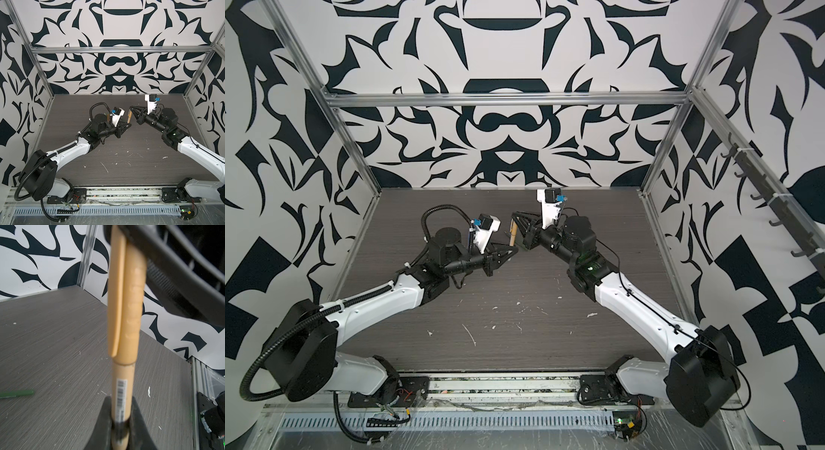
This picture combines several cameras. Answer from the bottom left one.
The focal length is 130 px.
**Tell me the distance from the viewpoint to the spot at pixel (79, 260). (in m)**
about 0.669 m

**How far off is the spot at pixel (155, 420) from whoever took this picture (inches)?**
about 13.5 in

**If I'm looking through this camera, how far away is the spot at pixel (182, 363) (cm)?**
about 56.8 cm

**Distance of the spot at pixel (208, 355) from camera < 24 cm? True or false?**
false

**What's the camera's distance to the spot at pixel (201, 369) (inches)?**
about 22.8 in

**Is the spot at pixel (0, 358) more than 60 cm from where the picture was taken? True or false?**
false

